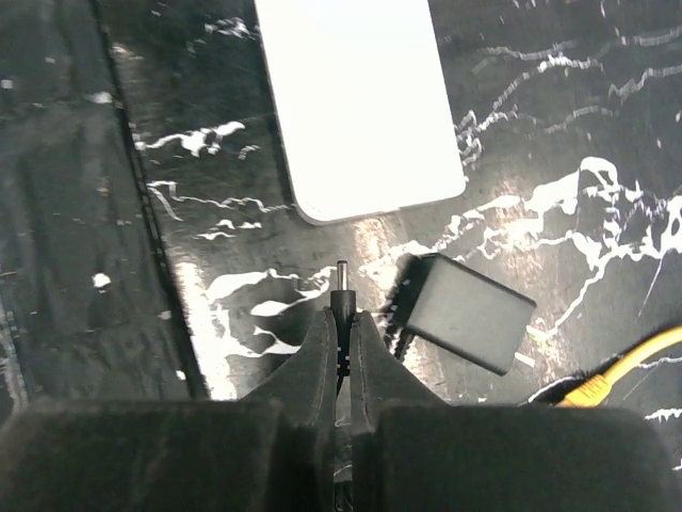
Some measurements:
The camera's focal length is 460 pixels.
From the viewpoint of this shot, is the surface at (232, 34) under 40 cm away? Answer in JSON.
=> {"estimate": true}
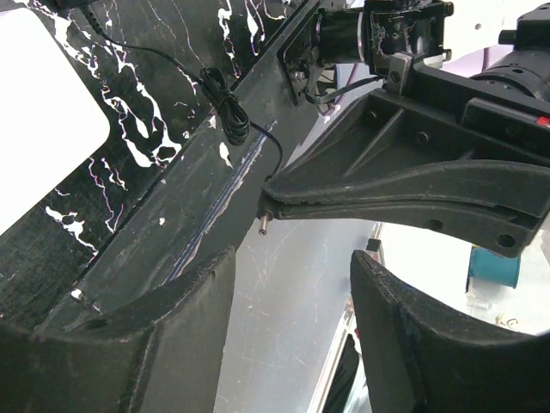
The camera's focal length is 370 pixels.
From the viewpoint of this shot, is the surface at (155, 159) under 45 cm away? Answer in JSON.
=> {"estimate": true}
